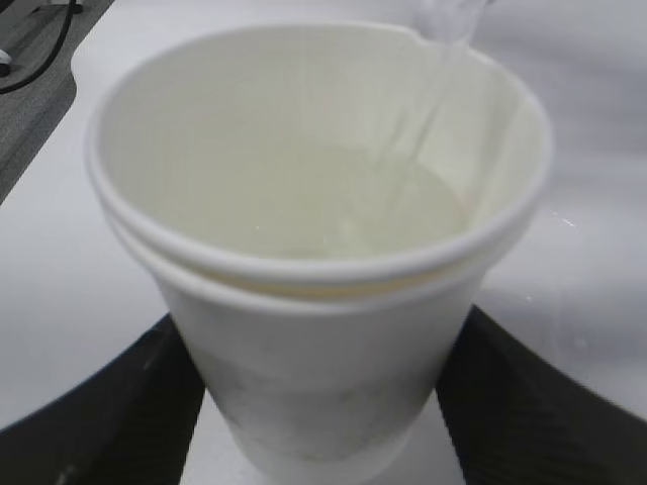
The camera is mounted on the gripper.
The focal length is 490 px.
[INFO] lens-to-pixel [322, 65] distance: 0.110 meters.
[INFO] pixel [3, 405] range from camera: 0.160 meters.
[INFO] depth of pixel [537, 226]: 0.204 meters.
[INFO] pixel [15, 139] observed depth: 1.618 meters.
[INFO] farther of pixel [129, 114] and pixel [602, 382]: Pixel [602, 382].
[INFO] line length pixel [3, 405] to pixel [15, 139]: 1.745 meters.
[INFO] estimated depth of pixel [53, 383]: 0.164 meters.
